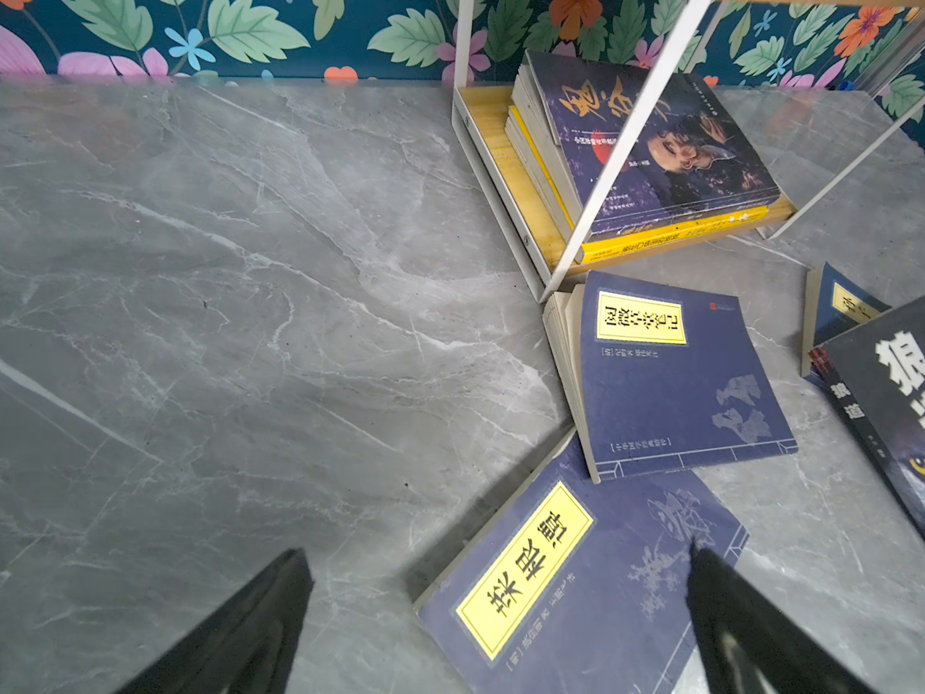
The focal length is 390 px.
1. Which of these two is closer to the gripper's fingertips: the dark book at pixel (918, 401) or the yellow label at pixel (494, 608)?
the yellow label
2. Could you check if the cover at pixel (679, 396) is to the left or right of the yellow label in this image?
right
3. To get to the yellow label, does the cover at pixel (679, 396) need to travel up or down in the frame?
down
